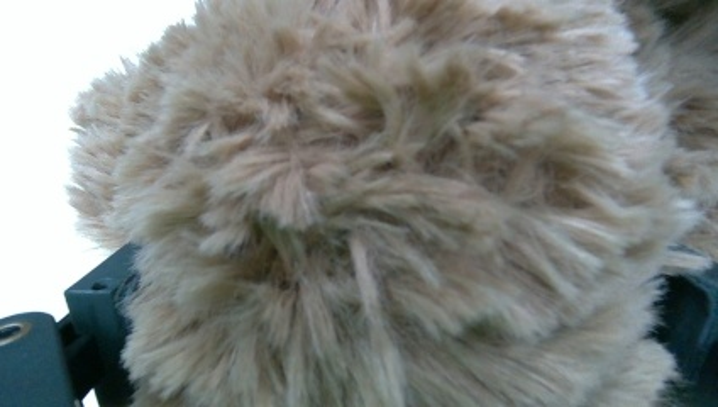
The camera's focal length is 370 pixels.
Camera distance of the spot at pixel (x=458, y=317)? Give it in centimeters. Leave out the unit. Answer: 5.0
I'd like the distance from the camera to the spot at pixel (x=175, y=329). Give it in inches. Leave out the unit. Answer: 2.2
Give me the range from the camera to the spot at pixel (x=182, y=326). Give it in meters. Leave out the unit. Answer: 0.055
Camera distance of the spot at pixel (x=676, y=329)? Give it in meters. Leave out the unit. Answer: 0.061
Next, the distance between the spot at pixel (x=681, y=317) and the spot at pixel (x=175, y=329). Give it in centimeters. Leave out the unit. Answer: 8.2
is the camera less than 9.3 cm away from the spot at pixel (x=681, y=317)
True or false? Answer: True.
